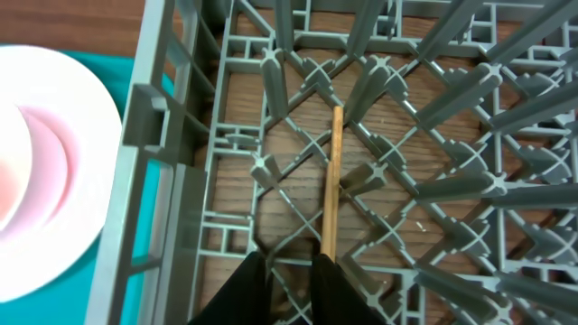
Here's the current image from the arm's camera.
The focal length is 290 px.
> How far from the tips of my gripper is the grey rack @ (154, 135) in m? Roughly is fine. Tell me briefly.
That's about 0.10 m.
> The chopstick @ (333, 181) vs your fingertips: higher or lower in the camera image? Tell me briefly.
The chopstick @ (333, 181) is higher in the camera image.
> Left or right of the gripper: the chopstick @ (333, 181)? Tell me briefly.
That's right.
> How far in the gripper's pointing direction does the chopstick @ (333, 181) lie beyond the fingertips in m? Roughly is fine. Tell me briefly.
Around 0.09 m forward.
